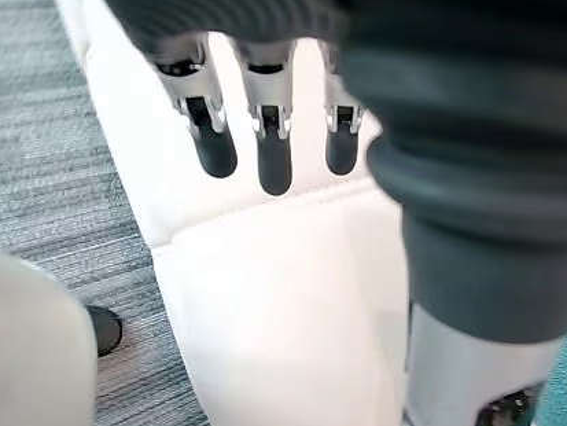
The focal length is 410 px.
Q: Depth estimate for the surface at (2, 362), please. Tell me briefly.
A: Around 11.9 cm.
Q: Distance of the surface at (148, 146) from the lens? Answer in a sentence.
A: It's about 29.2 cm away.
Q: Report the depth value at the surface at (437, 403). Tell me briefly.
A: Estimated at 6.9 cm.
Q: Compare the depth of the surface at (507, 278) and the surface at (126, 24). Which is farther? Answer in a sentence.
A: The farther one is the surface at (126, 24).
